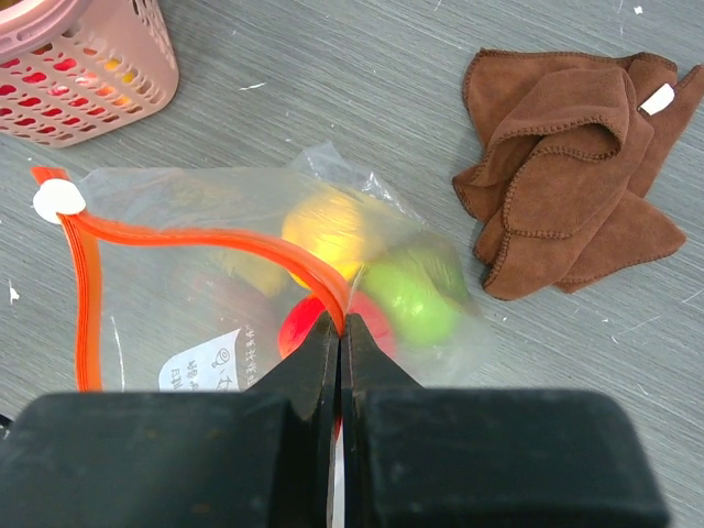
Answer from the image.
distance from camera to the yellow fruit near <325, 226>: 351 millimeters
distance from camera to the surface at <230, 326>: 380 millimeters
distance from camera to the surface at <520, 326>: 374 millimeters
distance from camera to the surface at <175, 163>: 395 millimeters
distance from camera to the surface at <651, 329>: 370 millimeters
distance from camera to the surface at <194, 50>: 400 millimeters
